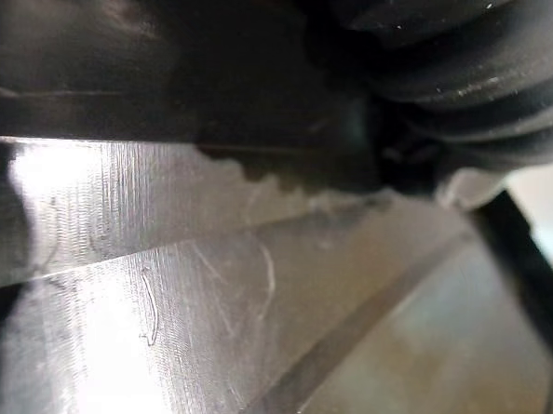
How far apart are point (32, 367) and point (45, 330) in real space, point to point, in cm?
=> ~0.6 cm
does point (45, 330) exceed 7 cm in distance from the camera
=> No
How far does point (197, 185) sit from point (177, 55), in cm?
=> ~3.0 cm
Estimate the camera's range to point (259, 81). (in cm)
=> ~7.9 cm
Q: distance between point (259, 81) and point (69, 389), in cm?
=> ~7.8 cm
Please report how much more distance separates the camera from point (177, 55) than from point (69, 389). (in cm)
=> ~2.1 cm
